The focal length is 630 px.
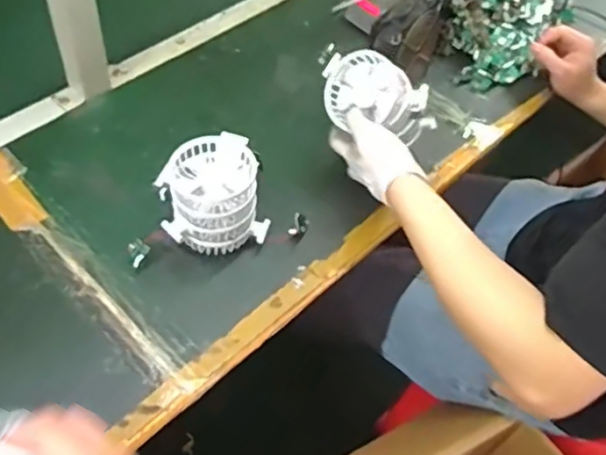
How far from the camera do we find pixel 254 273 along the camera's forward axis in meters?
0.707

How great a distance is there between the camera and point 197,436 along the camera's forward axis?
1221mm

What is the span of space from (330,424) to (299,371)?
123mm

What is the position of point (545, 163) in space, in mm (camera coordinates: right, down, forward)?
(514, -135, 1345)

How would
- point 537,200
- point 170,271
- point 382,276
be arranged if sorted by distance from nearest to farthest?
point 170,271
point 537,200
point 382,276

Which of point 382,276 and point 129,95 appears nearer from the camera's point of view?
point 129,95

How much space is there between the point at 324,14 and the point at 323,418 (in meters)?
0.762

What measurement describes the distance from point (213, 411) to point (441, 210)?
77.1 centimetres

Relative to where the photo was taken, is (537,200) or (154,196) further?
(537,200)

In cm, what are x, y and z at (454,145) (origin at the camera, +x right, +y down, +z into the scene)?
(20.1, -10.9, 84.1)

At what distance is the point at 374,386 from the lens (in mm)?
1255

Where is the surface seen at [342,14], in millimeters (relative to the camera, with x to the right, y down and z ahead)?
(60, -322, 959)

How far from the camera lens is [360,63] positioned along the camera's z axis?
71.4cm

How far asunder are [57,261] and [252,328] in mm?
224

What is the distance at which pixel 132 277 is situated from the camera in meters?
0.689

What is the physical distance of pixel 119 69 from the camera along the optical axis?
0.856m

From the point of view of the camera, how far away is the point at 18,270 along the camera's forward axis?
0.671 meters

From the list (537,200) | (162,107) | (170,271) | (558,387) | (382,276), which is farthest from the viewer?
(382,276)

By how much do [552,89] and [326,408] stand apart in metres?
0.728

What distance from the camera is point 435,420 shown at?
92.5 cm

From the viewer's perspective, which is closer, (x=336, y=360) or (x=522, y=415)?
(x=522, y=415)

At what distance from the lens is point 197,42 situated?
0.902m

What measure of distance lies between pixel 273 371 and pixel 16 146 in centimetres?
68.6
